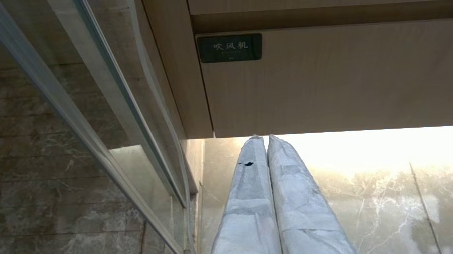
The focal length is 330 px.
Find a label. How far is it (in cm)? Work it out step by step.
Pixel: (229, 47)
Edges: (198, 50), (261, 46)
Span in the image = sqrt((261 - 198)**2 + (50 - 46)**2) = 63 px
Physical span ~ 9.8 cm
Depth = focal length * physical span / span in the image = 330 * 9.8 / 63 = 51.3 cm
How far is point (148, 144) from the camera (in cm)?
54.6
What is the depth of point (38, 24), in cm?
26.2
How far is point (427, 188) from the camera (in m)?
0.843
